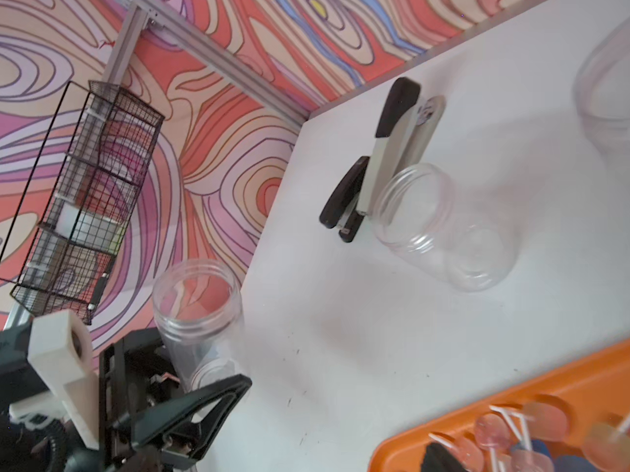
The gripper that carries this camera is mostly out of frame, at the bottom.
- Q: lateral offset of the jar near [435, 235] from the end effector's fingertips.
- 10.2cm right.
- Robot, how far forward along the tool axis is the jar near [435, 235] from your fingertips?
- 16.7cm.
- Along the gripper frame's vertical axis, how far is the jar near [435, 235] from where the gripper points?
- 0.4cm up.
